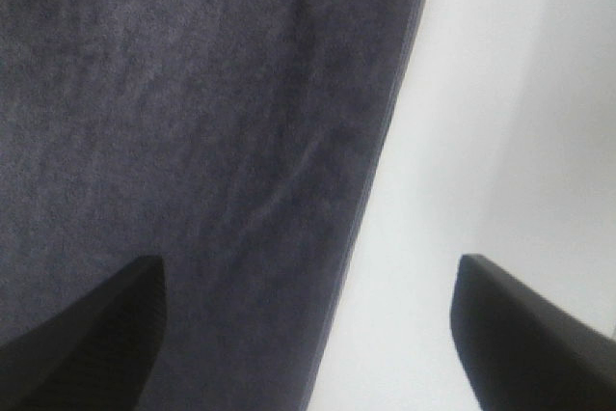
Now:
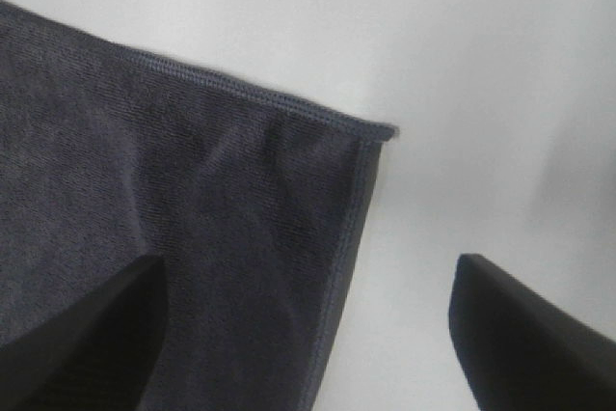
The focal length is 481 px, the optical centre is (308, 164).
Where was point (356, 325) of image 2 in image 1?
[431, 23]
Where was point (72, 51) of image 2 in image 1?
out of view
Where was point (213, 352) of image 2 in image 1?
[320, 72]
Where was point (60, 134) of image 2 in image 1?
out of view
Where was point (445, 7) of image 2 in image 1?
out of view
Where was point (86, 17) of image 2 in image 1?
out of view
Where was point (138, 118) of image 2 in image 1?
out of view
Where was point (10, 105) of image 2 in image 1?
out of view
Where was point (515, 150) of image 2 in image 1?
out of view
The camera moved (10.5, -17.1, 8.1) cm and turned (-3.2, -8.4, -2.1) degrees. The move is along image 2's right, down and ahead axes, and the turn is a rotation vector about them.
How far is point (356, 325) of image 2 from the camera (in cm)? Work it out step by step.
Same point in image 1: (431, 23)
Lens distortion: small
With the camera's turn undone = (431, 23) rotated by (3.2, 8.4, 2.1) degrees = (519, -9)
Parallax in y = -9 - 325 = -334 px
Pixels from centre = -9 - 164 = -173 px
Depth = (focal length * move down - pixels from centre * move ahead) / parallax = (481 * (-17.1) - (-173) * 8.1) / (-334) = (-8225.1 - (-1401.3)) / (-334) = -6823.8 / (-334) = 20.4 cm
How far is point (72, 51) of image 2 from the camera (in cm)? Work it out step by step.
Same point in image 1: out of view, so can't triangulate
Depth: about 24.9 cm
